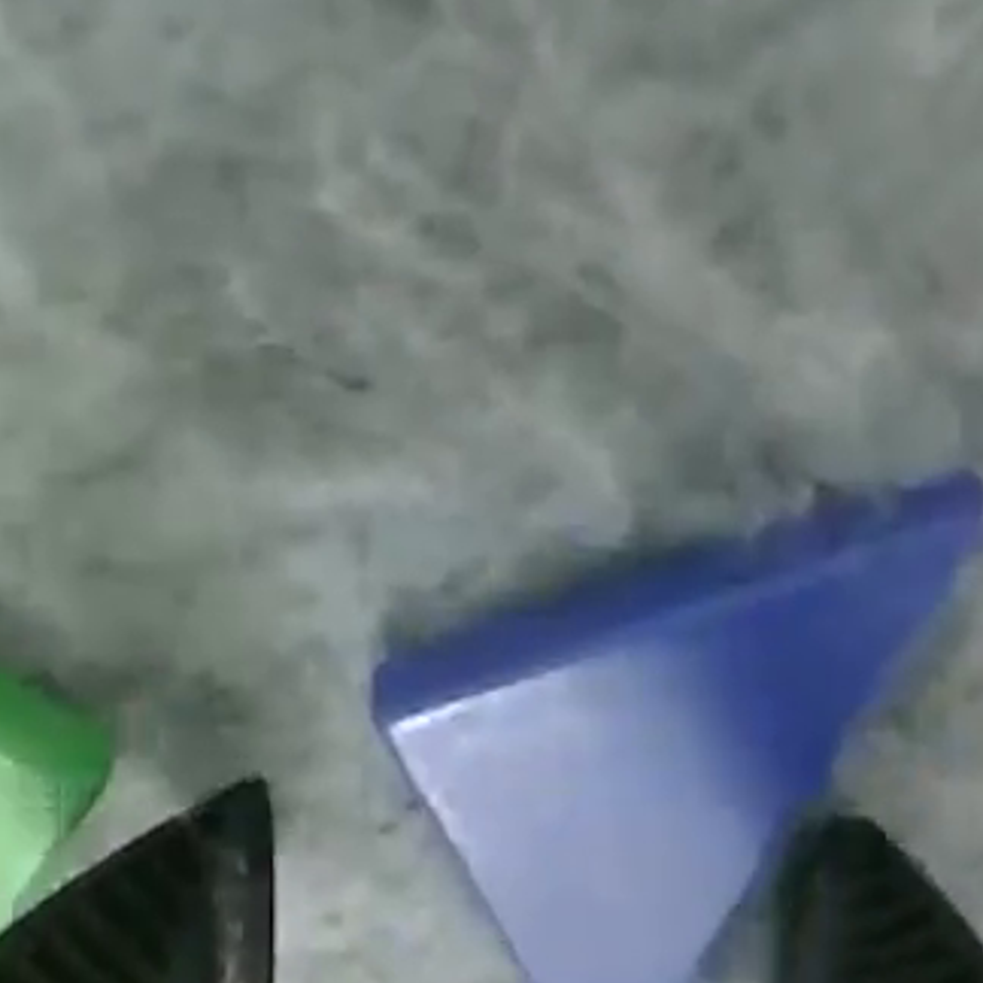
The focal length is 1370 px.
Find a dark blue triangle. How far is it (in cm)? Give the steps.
Position in the image: (675, 720)
Edges: (476, 885), (928, 624)
Size in the image = √((928 − 476)² + (885 − 624)²) = 522 px
Actual size ≈ 4.2 cm
Distance from the camera = focal length × actual size ÷ size in the image = 1370 × 4.2 ÷ 522 = 11.0 cm
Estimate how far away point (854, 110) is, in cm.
8.9
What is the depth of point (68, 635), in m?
0.113
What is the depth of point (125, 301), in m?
0.098
